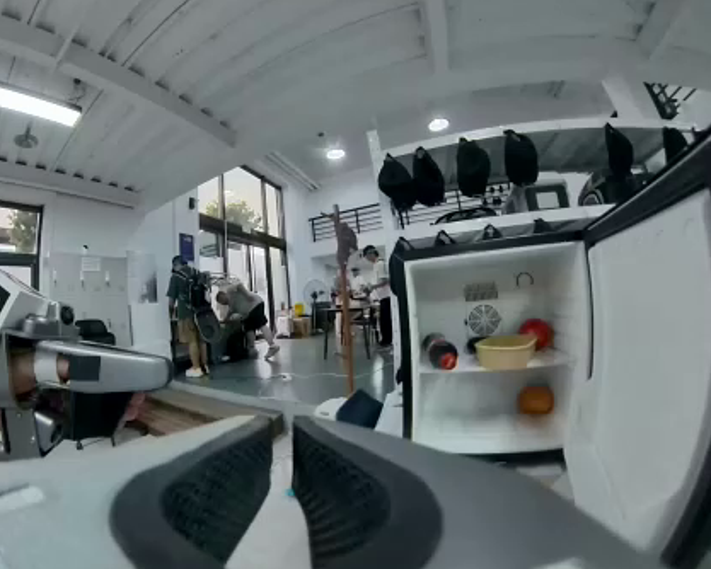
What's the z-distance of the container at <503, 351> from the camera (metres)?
0.51 meters
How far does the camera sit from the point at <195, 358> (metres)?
2.68 meters
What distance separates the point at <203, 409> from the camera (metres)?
1.95 meters
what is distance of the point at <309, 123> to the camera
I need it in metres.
2.08 meters
